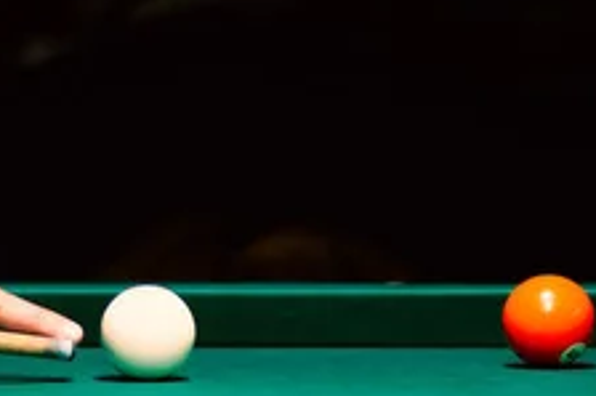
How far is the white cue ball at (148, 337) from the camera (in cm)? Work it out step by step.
Endpoints: (100, 331), (196, 331)
Real size ≈ 15.4 cm
Size in pixels = 196 - 100 = 96 px
Focal length ≈ 2140 px
Depth = focal length · real size / size in pixels = 2140 · 15.4 / 96 = 343.3 cm
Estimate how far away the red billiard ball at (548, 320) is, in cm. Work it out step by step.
Endpoints: (501, 320), (595, 320)
Real size ≈ 15.9 cm
Size in pixels = 595 - 501 = 94 px
Depth = focal length · real size / size in pixels = 2140 · 15.9 / 94 = 362.0 cm
